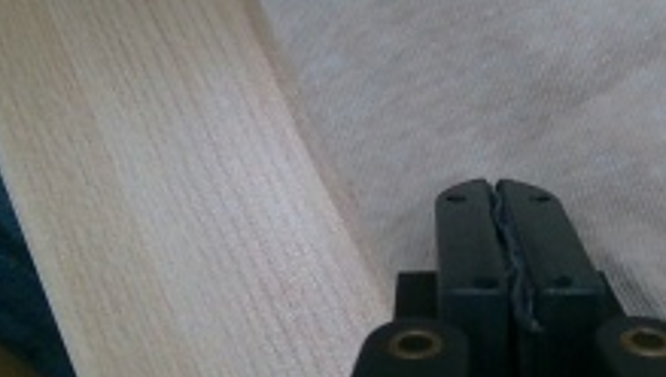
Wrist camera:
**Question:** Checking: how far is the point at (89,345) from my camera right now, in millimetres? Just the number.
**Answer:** 129

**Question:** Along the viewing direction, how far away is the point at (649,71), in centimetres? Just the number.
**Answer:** 10.8

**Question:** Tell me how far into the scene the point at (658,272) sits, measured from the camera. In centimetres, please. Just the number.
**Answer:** 10.1

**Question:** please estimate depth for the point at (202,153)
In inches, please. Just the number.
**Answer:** 5.1

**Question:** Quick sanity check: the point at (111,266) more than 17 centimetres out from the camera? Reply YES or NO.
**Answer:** NO

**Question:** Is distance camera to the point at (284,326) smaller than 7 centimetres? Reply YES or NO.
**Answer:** NO

